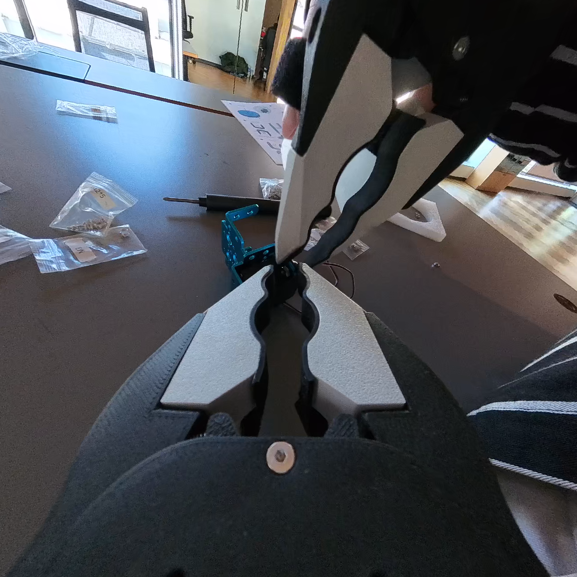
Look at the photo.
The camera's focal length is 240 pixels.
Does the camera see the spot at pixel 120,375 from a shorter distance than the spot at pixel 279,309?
yes
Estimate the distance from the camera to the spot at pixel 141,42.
171 cm
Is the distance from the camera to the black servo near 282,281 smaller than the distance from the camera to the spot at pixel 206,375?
no
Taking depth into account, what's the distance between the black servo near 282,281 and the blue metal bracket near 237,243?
4 cm
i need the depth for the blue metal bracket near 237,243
15 cm
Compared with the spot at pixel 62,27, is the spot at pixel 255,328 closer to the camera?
yes
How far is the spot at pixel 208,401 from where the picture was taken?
6 cm
